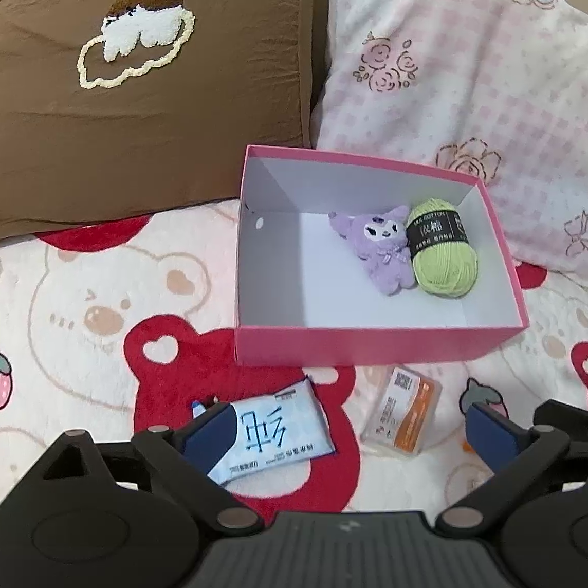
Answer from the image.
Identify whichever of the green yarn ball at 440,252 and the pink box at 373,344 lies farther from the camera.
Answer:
green yarn ball
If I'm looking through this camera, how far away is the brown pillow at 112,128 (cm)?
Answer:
32.6
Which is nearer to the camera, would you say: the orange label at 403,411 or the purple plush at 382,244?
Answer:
orange label
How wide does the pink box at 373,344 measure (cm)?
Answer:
31.2
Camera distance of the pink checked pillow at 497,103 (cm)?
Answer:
38.9
